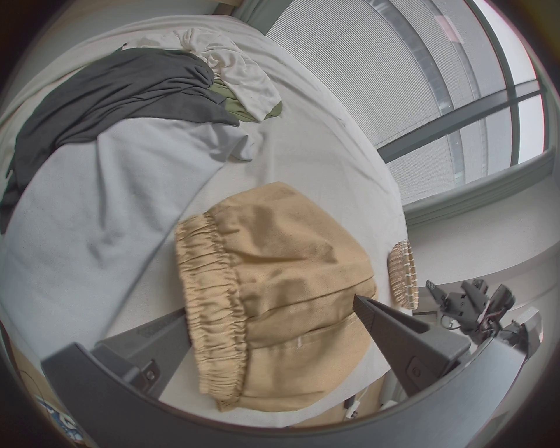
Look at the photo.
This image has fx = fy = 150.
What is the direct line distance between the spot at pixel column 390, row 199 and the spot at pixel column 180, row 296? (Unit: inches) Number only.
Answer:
40.8
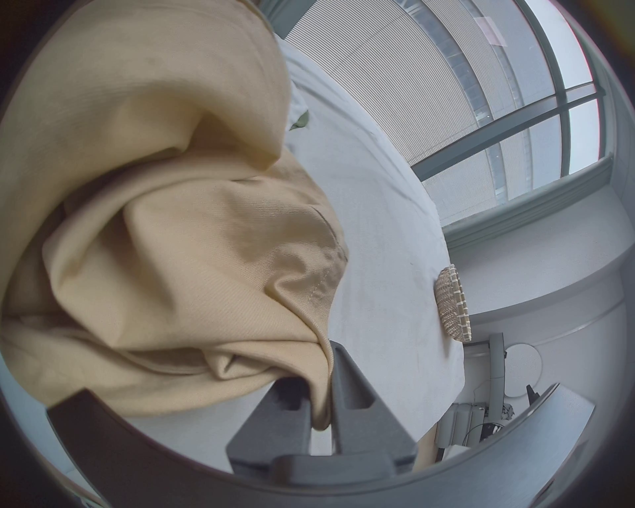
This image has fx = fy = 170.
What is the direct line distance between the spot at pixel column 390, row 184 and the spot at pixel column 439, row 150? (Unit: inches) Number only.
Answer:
43.3
